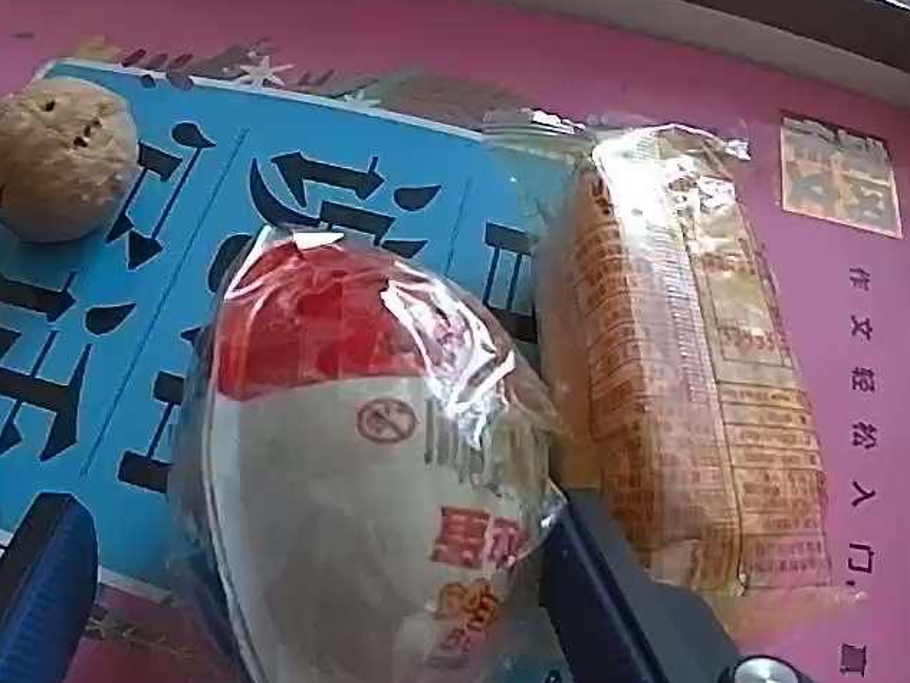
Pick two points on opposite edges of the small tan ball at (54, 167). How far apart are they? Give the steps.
True size ~ 3.0 cm
Edge pixels: (54, 78), (54, 242)
Size in the image = 242 - 78 = 164 px
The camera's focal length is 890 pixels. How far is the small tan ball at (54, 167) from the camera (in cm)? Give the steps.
Depth = focal length * true size / size in the image = 890 * 3.0 / 164 = 16.3 cm
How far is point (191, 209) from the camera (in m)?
0.17
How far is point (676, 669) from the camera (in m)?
0.07
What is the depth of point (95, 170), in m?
0.15
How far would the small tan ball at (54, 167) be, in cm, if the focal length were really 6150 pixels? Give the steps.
Depth = focal length * true size / size in the image = 6150 * 3.0 / 164 = 112.5 cm
